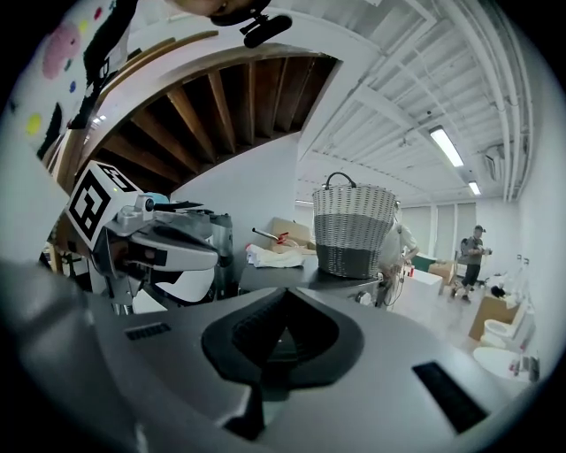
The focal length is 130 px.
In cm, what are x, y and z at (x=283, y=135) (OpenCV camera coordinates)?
(-4.9, -131.3, 180.9)

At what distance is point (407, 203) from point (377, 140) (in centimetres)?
395.3

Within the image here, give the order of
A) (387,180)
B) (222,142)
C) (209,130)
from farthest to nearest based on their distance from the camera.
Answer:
(387,180) → (222,142) → (209,130)

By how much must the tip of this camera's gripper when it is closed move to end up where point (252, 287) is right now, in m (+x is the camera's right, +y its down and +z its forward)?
(-0.106, 0.166, 0.296)

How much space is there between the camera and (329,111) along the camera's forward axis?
124.2 cm

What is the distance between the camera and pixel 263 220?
188.0 centimetres

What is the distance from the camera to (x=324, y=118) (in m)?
1.362

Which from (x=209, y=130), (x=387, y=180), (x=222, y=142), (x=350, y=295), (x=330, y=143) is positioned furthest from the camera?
(x=387, y=180)

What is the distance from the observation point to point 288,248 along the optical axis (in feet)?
3.786

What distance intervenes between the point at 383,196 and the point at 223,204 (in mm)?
1778

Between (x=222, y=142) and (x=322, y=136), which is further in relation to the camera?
(x=322, y=136)

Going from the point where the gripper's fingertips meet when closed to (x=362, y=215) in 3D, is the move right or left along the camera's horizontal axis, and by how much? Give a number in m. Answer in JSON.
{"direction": "right", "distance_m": 0.327}

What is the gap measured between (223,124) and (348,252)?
57.60 inches

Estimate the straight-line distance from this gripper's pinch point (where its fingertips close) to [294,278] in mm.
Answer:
456

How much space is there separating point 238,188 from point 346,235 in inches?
63.09

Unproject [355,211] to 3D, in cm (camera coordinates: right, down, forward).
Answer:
(29.4, -4.2, 52.2)

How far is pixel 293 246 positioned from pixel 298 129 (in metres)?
1.794

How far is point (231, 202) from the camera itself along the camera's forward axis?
68.31 inches

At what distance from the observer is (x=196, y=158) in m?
1.414

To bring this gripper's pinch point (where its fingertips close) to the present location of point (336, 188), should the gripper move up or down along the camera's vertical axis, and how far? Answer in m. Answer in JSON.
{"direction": "up", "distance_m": 0.200}

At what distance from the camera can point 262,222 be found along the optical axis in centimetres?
187.3

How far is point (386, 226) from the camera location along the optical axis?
524 mm

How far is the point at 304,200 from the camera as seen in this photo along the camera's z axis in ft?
16.312

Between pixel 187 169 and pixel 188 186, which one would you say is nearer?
pixel 187 169

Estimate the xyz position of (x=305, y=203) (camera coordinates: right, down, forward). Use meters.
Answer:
(0.737, -0.733, 5.083)

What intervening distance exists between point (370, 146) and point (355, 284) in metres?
2.749

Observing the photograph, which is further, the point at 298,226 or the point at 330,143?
the point at 330,143
